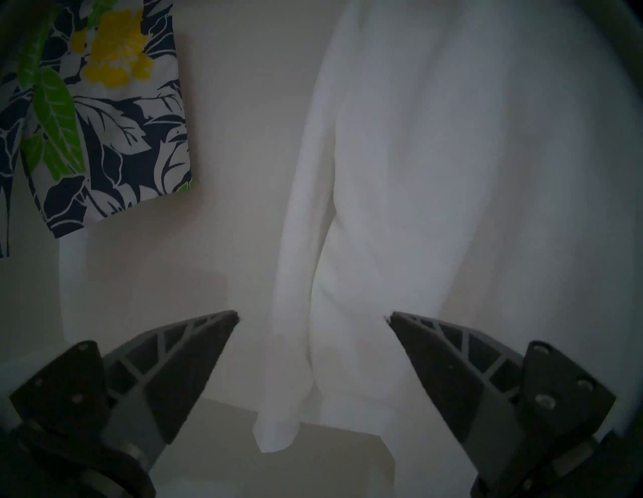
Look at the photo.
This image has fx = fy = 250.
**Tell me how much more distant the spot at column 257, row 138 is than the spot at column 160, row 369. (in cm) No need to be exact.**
34 cm

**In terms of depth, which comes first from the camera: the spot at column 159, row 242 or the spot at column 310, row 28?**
The spot at column 310, row 28

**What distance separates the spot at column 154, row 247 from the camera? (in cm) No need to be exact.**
44 cm

